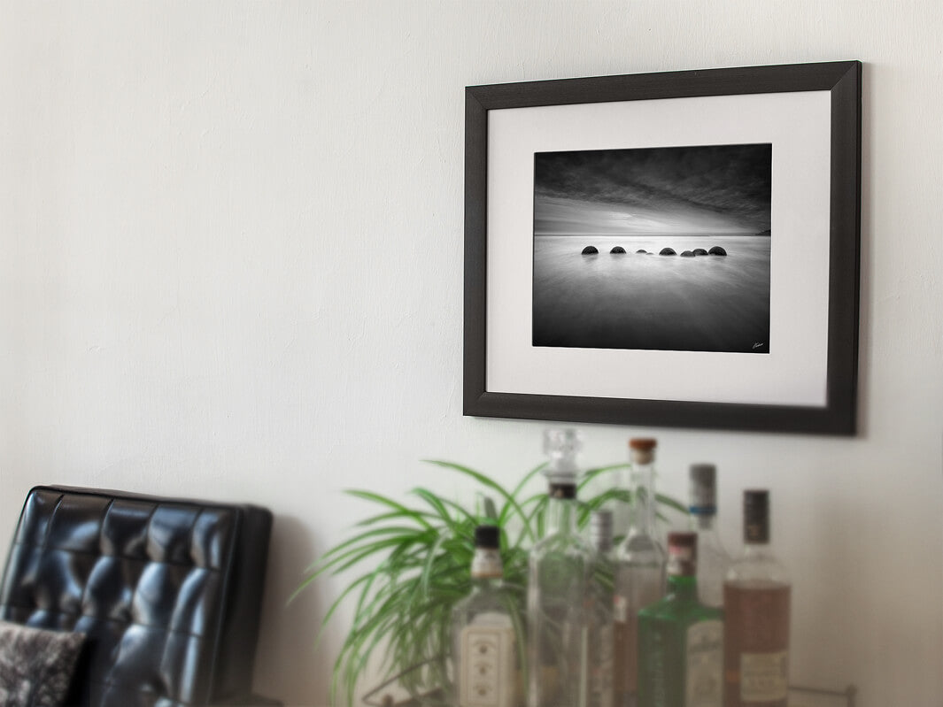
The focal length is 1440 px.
Query: depth from camera for the black and white photograph seen at (653, 249)
Give it in feet. Reply in plain English.
Result: Seen from the camera, the black and white photograph seen at (653, 249) lies at a depth of 6.1 feet.
Query: Work out how far the black picture frame is from the camera's viewpoint. Give it in feet. Reply in plain English.
Result: Looking through the camera, the black picture frame is about 5.8 feet away.
Query: What's the extra depth of point (184, 537) beyond the bottle cap seen at (756, 516)? Give it in feet. Reply in plain English.
Result: Along the depth axis, point (184, 537) lies beyond the bottle cap seen at (756, 516) by 1.2 feet.
Query: Along the viewing direction, how far away is the framed photograph seen at (665, 248)? Give it in feet. Reply in plain English.
Result: The framed photograph seen at (665, 248) appears at a camera distance of 6.1 feet.
